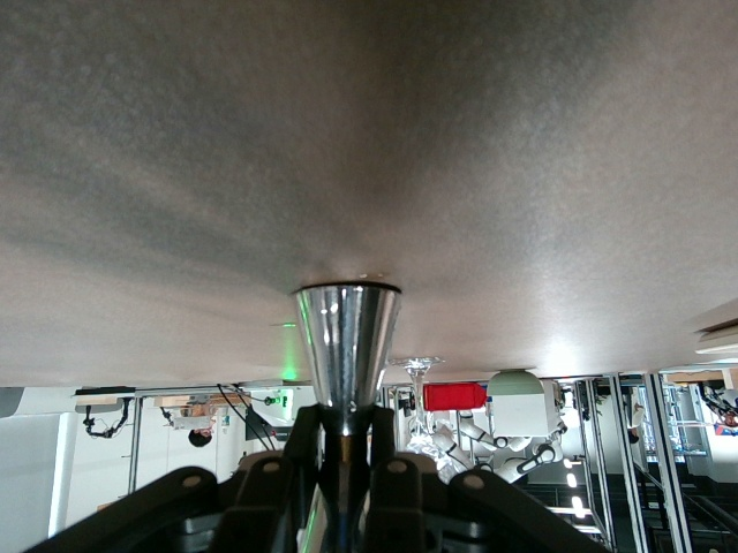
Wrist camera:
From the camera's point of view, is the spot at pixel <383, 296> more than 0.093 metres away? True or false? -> True
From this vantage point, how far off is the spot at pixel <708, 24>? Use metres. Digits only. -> 0.047
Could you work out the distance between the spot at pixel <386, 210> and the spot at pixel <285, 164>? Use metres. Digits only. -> 0.026
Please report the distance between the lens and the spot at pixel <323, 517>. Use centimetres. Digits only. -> 13.6
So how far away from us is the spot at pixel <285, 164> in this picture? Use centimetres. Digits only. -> 7.1
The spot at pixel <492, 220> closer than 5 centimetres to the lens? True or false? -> False
